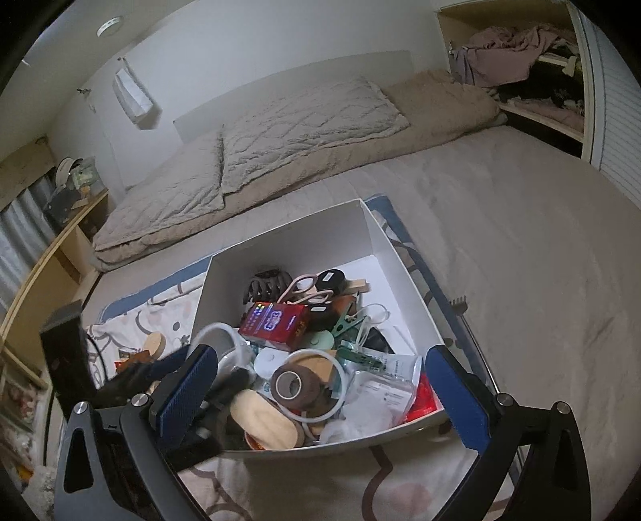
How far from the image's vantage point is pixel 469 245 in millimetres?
389

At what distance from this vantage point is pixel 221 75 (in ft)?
2.482

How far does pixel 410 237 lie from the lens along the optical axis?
0.439 metres

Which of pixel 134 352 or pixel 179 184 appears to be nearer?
pixel 134 352

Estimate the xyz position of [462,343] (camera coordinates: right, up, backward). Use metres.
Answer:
(0.177, -0.088, -0.273)

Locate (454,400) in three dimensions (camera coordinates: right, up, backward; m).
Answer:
(0.050, -0.048, -0.076)

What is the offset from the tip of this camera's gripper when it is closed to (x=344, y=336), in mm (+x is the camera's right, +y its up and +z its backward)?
(24, -36, -157)

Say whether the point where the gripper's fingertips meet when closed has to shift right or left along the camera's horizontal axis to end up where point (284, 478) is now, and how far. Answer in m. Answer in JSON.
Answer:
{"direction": "left", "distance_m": 0.045}

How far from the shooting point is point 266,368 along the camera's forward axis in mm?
265

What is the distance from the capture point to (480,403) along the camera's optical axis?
0.200 feet

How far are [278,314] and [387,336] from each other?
0.141m

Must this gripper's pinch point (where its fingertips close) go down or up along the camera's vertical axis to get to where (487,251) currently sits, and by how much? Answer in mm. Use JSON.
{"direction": "up", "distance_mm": 77}

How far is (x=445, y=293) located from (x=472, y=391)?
0.298 meters

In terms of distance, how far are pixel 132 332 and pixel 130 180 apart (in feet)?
2.962

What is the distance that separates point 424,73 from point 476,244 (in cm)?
99.0

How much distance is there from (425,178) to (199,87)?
1.016m

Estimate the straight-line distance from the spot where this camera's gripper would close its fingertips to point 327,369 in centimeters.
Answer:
12.6

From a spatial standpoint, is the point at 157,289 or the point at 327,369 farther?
the point at 157,289

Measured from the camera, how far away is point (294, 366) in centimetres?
23.0

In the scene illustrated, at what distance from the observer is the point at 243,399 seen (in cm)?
22.9

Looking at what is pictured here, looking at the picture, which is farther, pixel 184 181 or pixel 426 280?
pixel 184 181

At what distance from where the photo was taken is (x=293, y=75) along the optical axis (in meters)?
0.849

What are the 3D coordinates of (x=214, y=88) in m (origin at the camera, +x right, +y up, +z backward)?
(-0.483, 0.823, -0.784)

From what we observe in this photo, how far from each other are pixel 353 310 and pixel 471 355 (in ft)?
0.556

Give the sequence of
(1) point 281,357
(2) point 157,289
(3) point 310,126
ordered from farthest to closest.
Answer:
(3) point 310,126 > (2) point 157,289 > (1) point 281,357

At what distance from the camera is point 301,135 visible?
0.703 metres

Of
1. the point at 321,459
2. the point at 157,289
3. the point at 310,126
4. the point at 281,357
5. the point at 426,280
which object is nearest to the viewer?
the point at 321,459
